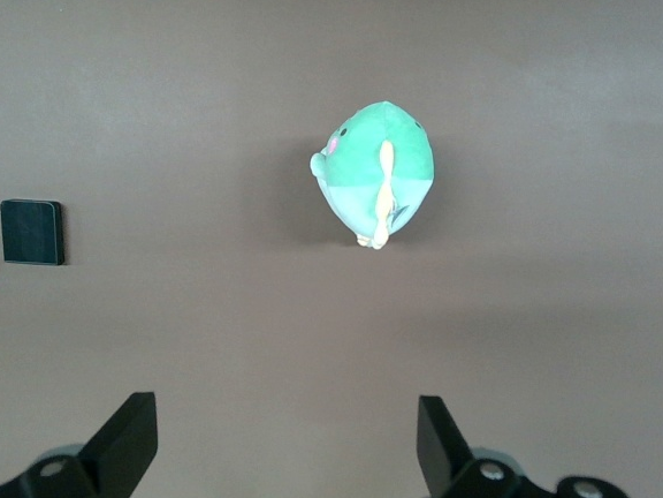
The remaining forward travel before the fingers are even with the green dinosaur plush is 246 mm.
Compared with the jaws, the green dinosaur plush is off to the right.
